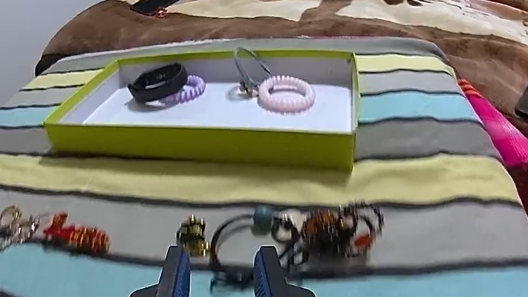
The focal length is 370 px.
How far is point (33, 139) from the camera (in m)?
0.38
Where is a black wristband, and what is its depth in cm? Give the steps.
Pixel: (155, 85)
Opposite edges: (130, 93), (186, 74)
Size in the image = √((186 − 130)² + (93 − 74)²) = 59 px
True size ≈ 6.2 cm
Depth = focal length × true size / size in the image = 370 × 6.2 / 59 = 38.9 cm
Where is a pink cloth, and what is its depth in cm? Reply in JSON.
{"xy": [525, 161], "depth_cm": 33.4}
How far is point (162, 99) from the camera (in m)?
0.38
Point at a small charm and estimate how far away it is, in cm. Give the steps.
Pixel: (196, 224)
Opposite edges: (188, 217), (193, 255)
Size in the image = √((193 − 188)² + (255 − 217)²) = 38 px
True size ≈ 2.4 cm
Depth = focal length × true size / size in the image = 370 × 2.4 / 38 = 23.4 cm
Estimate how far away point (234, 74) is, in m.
0.40
